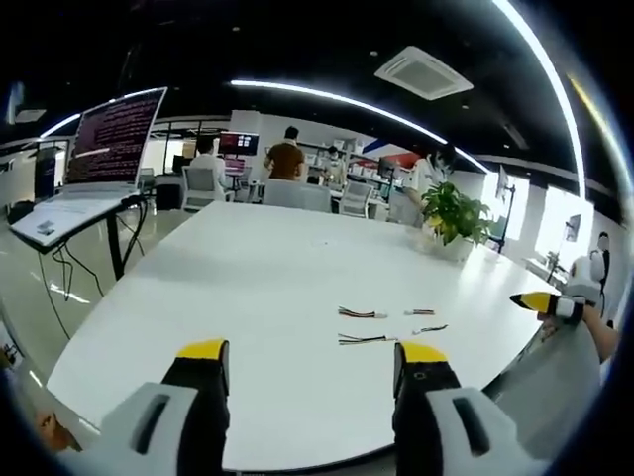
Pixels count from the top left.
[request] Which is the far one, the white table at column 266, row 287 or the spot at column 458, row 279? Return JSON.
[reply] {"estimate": "spot at column 458, row 279"}
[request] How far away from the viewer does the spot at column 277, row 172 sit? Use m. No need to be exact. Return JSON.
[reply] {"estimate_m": 2.5}
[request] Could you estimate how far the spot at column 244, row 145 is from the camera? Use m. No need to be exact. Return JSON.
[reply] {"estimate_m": 3.1}
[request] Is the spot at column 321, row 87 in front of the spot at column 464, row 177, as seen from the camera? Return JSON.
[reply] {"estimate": true}
